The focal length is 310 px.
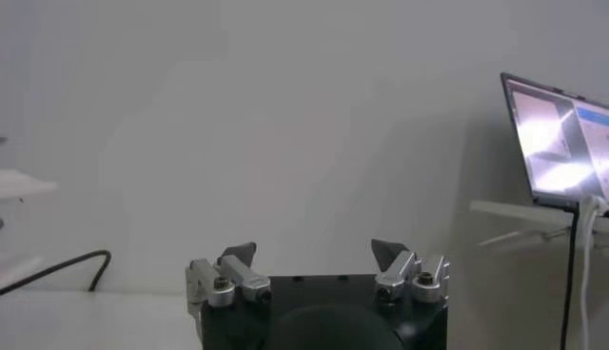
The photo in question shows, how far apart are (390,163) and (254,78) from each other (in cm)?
30.7

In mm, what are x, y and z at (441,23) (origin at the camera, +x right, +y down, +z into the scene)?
(275, -321, 635)

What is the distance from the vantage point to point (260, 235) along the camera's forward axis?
55.9 cm

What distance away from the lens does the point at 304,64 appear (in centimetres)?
56.8

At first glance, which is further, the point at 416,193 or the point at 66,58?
the point at 416,193

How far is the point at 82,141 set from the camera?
0.482m

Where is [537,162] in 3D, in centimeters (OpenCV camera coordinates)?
(40.7, -3.3, 54.8)

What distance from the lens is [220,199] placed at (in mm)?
540

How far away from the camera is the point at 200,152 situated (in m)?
0.530

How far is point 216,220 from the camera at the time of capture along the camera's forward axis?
0.538 metres

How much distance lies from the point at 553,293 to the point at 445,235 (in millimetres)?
321

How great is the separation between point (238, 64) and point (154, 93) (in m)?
0.145

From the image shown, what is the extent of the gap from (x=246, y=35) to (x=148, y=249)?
1.291ft

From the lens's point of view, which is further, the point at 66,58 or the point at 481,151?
the point at 481,151

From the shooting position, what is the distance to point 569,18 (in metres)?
0.746

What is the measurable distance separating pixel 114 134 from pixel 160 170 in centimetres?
8.8

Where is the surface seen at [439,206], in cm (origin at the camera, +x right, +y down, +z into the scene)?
(27.9, 5.5, 65.9)

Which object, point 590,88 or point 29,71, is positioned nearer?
point 29,71

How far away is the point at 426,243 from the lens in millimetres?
652

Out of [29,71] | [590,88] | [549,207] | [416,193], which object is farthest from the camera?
[590,88]

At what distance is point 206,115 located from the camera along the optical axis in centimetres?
52.9

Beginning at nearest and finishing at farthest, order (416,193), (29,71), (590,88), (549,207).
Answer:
(29,71) < (549,207) < (416,193) < (590,88)

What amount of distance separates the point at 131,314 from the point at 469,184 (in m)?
0.668
